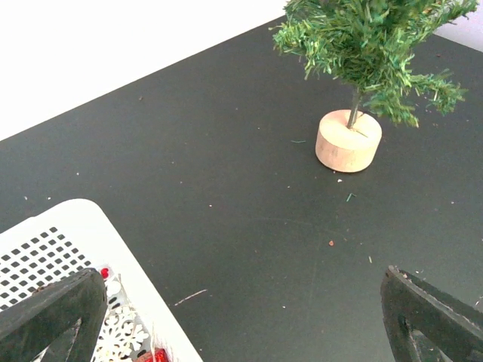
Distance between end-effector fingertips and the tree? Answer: roughly 27.2 cm
